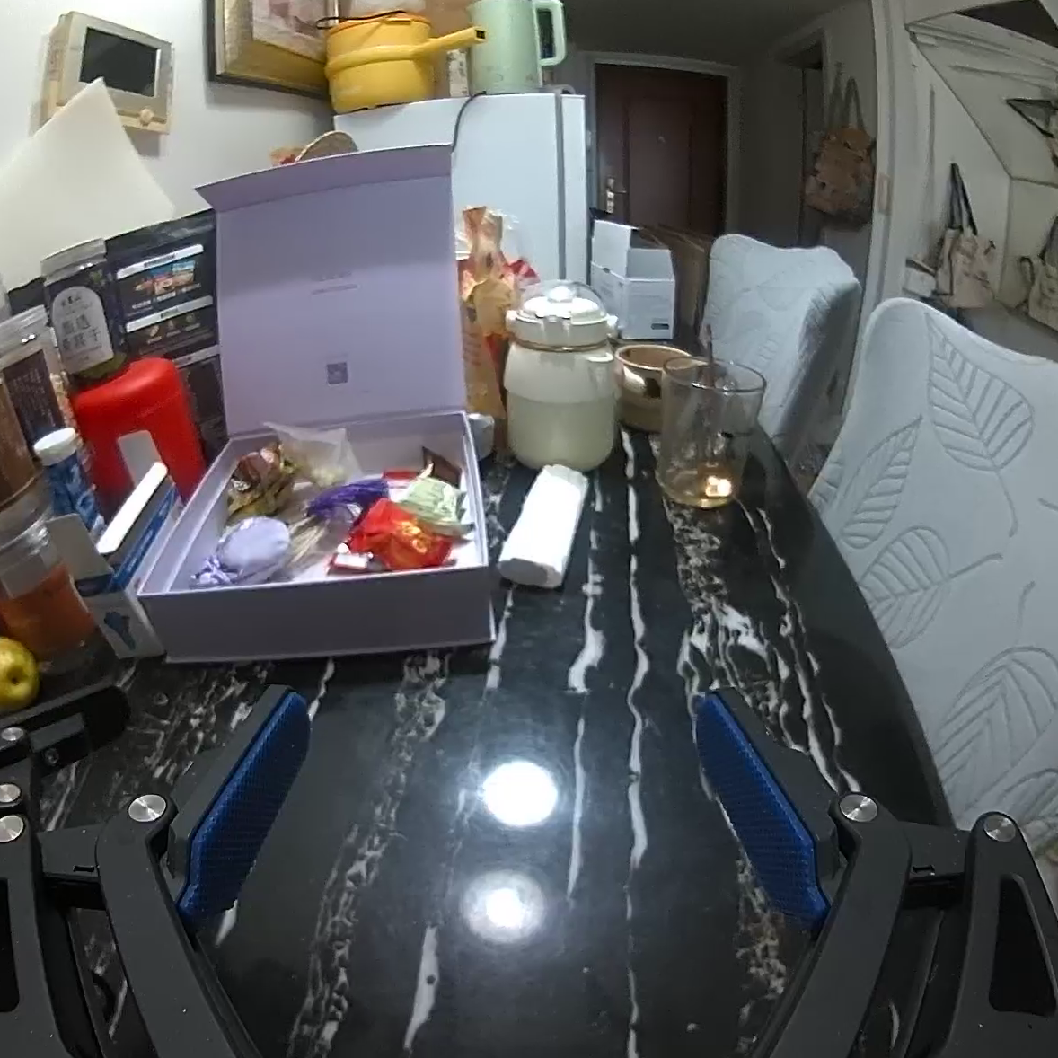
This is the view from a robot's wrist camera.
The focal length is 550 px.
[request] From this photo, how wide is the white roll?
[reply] 43 mm
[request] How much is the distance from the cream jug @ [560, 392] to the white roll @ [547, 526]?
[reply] 116 mm
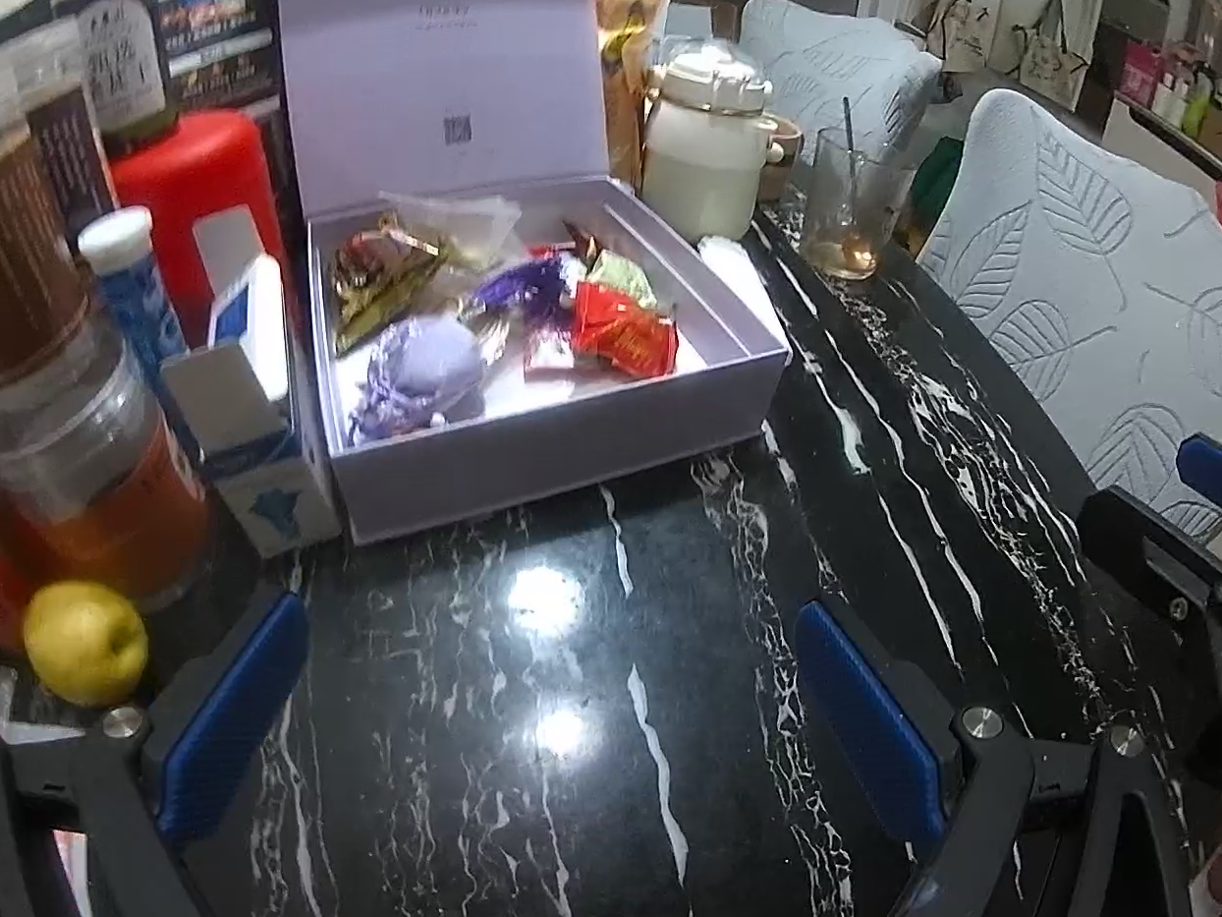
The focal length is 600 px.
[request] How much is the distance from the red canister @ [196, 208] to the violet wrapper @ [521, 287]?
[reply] 188 mm
